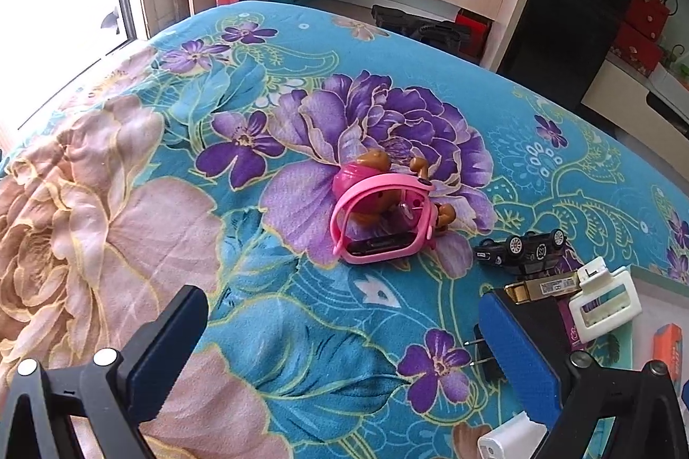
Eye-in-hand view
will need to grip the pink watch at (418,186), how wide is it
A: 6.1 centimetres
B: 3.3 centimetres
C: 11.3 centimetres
A: 6.1 centimetres
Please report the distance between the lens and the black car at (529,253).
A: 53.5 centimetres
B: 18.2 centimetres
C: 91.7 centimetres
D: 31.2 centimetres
B: 18.2 centimetres
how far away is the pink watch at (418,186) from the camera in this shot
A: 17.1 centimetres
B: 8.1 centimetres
A: 17.1 centimetres
